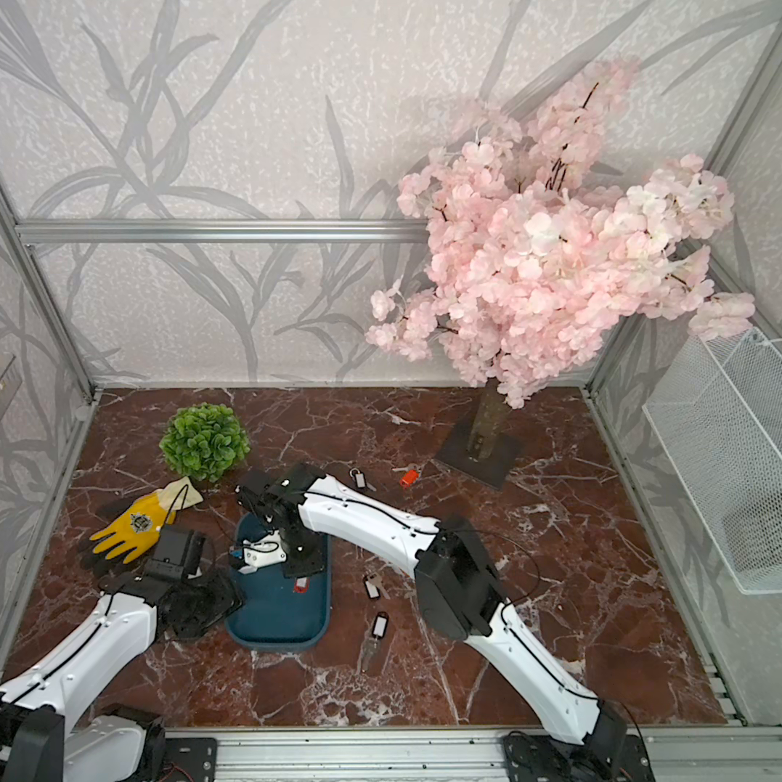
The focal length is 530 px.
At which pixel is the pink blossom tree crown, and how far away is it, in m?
(519, 295), 0.670 m
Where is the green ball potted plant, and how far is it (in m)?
(206, 441), 0.957 m
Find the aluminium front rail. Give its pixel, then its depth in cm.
(266, 771), 76.0 cm
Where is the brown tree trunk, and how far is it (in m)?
(481, 443), 1.054 m
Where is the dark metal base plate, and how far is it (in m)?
(496, 468), 1.084 m
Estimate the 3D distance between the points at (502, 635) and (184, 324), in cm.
86.2
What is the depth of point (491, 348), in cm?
85.0
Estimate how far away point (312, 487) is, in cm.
70.5
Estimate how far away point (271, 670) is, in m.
0.841
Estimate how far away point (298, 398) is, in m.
1.217
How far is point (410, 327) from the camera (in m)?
0.794
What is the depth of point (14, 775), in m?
0.405
